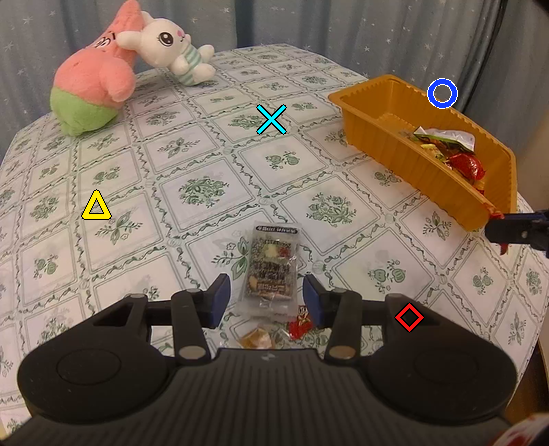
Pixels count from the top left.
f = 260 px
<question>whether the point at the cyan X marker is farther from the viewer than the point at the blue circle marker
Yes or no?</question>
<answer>No.</answer>
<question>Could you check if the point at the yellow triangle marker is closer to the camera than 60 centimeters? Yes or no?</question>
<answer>Yes.</answer>
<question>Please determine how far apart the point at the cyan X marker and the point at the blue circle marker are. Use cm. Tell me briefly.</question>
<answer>They're about 113.2 centimeters apart.</answer>
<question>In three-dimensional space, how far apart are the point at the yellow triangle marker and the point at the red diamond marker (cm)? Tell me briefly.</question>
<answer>About 30.4 centimeters, straight-line.</answer>
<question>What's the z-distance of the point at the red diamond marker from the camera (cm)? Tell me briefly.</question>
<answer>7.6 centimeters.</answer>
